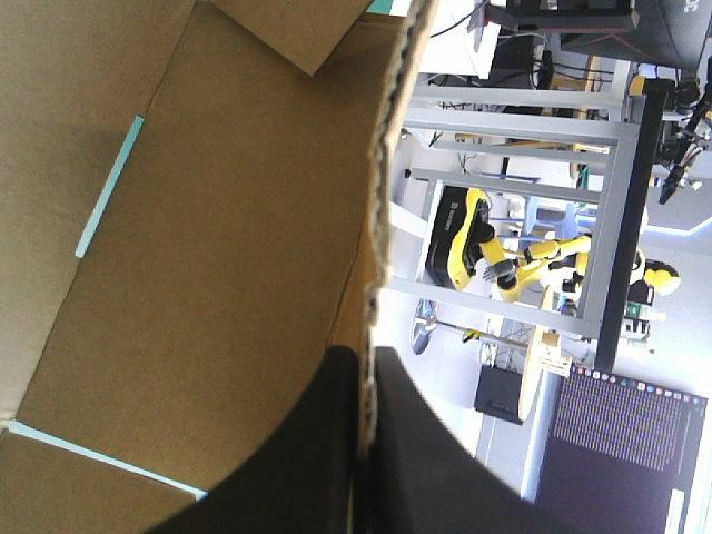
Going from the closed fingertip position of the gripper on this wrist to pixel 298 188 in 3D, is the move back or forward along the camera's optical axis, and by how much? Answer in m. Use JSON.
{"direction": "forward", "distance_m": 0.144}

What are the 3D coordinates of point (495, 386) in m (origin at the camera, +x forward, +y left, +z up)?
(3.592, -0.919, -0.947)

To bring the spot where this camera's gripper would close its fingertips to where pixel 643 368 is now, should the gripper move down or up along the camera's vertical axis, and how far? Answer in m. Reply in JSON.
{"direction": "down", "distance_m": 0.717}

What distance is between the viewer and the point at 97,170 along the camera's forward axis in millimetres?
289

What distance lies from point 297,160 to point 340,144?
0.023 meters

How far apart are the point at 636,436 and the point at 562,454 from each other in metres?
0.444

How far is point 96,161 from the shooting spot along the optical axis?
11.29 inches

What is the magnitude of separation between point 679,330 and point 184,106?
11.643ft

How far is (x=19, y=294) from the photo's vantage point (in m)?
0.263

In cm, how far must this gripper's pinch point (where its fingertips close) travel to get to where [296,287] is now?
13.8

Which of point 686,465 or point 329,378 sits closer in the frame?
point 329,378

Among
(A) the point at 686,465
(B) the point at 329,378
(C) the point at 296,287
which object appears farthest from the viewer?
(A) the point at 686,465

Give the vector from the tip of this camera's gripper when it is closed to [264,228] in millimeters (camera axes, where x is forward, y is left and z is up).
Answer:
(146, 45, 38)

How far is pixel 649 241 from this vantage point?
3.327 meters

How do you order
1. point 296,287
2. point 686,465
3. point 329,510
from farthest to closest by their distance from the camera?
point 686,465 → point 296,287 → point 329,510

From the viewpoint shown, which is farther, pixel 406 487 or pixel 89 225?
pixel 89 225

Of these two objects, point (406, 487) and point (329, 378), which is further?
point (329, 378)

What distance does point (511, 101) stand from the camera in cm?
144.3

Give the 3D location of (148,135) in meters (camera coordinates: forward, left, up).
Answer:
(0.301, 0.112, 0.058)

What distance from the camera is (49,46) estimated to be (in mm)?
254

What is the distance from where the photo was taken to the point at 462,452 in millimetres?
80

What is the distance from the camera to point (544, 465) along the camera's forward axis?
136.37 inches

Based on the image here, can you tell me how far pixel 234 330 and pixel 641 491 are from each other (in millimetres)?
3666

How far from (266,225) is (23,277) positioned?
11.7cm

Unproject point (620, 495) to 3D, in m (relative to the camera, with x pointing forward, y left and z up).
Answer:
(3.239, -1.552, -1.487)

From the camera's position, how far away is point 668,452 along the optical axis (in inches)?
124.35
